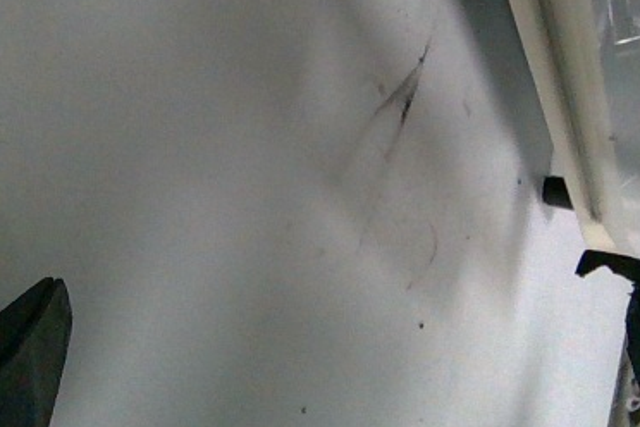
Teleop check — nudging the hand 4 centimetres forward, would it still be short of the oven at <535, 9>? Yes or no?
Yes.
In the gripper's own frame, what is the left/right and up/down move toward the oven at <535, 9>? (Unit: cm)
6.7 centimetres right / 0.3 centimetres up.
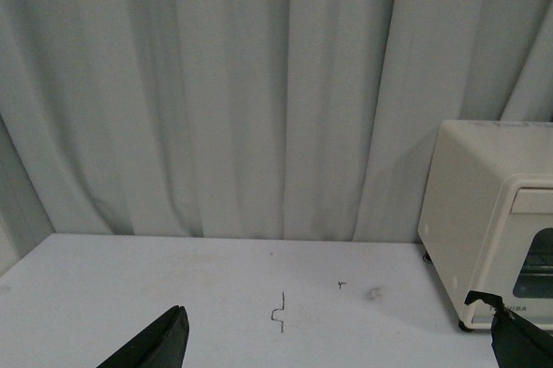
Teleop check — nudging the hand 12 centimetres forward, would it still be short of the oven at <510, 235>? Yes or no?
Yes.
